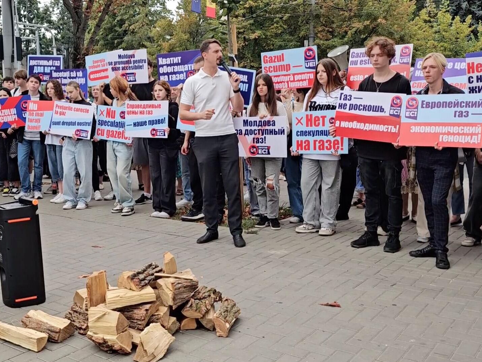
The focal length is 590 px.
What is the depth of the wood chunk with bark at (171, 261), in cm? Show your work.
Edges: (167, 251), (171, 274)
Actual size ≈ 18.5 cm
Size in the image = √((171 − 167)² + (274 − 251)²) = 23 px
Depth = focal length × actual size ÷ size in the image = 590 × 18.5 ÷ 23 = 474.6 cm
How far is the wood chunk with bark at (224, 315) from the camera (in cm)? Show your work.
Edges: (234, 300), (216, 335)
Actual size ≈ 29.3 cm
Size in the image = √((234 − 216)² + (335 − 300)²) = 39 px
Depth = focal length × actual size ÷ size in the image = 590 × 29.3 ÷ 39 = 443.3 cm
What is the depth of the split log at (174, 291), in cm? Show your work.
Edges: (156, 286), (198, 286)
Actual size ≈ 31.8 cm
Size in the image = 198 − 156 = 42 px
Depth = focal length × actual size ÷ size in the image = 590 × 31.8 ÷ 42 = 446.7 cm
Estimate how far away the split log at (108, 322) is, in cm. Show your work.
Edges: (88, 321), (128, 321)
Actual size ≈ 28.8 cm
Size in the image = 128 − 88 = 40 px
Depth = focal length × actual size ÷ size in the image = 590 × 28.8 ÷ 40 = 424.8 cm
